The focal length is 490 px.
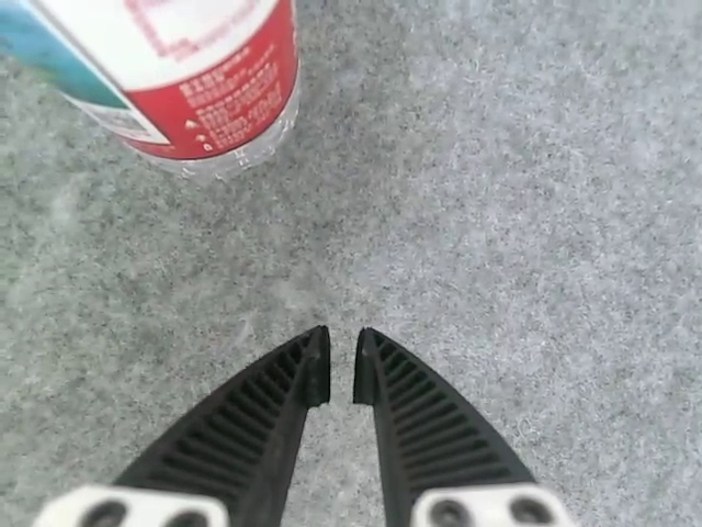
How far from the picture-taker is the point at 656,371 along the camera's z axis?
0.639 ft

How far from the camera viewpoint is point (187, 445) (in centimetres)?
8.7

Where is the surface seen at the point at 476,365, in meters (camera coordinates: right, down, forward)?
(0.044, 0.038, 0.188)

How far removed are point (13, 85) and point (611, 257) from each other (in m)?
0.23

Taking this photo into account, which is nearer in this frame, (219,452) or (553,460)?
(219,452)

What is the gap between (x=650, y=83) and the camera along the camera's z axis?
0.20 metres

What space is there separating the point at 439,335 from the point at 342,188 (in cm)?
6.6

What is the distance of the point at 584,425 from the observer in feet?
0.63

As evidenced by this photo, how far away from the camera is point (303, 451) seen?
0.18m

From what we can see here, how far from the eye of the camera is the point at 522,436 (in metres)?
0.19

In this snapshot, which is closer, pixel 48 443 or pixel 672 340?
pixel 48 443

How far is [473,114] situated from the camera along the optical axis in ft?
0.62

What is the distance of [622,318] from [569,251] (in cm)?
3.4

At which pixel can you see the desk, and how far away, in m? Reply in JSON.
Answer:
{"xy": [550, 221], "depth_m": 0.192}

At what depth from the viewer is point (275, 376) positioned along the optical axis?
112 mm

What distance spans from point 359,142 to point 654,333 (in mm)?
137

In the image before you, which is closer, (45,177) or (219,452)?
(219,452)

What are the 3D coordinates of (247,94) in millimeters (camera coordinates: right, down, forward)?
(-26, -39, 113)
